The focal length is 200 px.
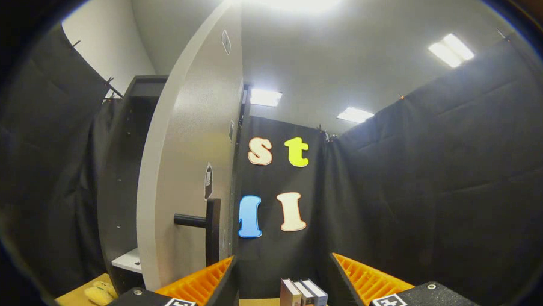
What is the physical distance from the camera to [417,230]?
21.5cm

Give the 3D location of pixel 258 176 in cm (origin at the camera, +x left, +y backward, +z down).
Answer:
(2.8, -42.7, 5.8)

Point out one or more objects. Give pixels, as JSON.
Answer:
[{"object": "door", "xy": [196, 172]}]

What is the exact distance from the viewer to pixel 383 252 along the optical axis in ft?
0.844

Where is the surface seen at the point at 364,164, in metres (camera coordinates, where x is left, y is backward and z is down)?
(-0.197, -0.373, 0.025)

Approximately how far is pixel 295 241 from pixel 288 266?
0.210 ft

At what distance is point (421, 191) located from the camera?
0.229 meters

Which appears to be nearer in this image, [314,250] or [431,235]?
[431,235]

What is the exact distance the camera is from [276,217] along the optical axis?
38.8cm

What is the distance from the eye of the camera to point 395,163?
11.54 inches

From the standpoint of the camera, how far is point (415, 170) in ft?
0.817

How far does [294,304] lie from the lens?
5.68 inches

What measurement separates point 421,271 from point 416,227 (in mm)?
87

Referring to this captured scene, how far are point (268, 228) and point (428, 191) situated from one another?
315 millimetres

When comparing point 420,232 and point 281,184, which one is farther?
point 281,184

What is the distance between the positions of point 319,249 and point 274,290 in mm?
142

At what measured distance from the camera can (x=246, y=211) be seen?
1.250 ft

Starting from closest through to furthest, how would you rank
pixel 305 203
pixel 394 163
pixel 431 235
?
1. pixel 431 235
2. pixel 394 163
3. pixel 305 203
